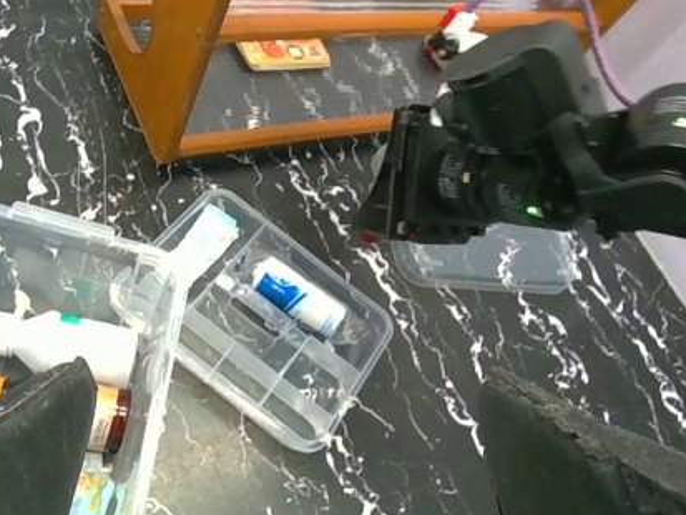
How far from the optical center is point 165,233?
53.8cm

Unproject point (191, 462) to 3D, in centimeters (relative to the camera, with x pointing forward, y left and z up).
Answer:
(46.3, 11.1, -15.0)

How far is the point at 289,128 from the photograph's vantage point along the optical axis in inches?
25.56

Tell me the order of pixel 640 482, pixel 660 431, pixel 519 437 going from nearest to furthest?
pixel 640 482 < pixel 519 437 < pixel 660 431

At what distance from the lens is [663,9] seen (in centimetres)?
82.1

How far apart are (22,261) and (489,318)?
0.442 meters

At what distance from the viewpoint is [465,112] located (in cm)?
39.1

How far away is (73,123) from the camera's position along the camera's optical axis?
0.571 meters

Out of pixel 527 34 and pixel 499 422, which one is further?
pixel 527 34

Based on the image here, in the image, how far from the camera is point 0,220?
0.373 m

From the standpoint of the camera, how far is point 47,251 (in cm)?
39.7

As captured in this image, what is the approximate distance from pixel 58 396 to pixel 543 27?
0.328m

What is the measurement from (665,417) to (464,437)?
26.3 cm

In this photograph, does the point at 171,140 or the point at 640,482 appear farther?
the point at 171,140

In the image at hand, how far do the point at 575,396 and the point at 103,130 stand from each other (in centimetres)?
52.1

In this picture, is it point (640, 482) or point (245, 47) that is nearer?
point (640, 482)

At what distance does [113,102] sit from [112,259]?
256 mm

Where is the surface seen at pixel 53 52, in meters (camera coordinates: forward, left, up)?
(0.604, 0.273, 0.194)

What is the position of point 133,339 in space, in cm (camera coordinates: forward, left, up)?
(44.1, 14.6, -5.7)

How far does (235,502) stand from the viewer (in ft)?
1.515

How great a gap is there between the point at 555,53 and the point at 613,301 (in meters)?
0.477

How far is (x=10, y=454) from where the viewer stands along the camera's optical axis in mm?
102

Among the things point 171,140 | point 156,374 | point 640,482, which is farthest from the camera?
point 171,140
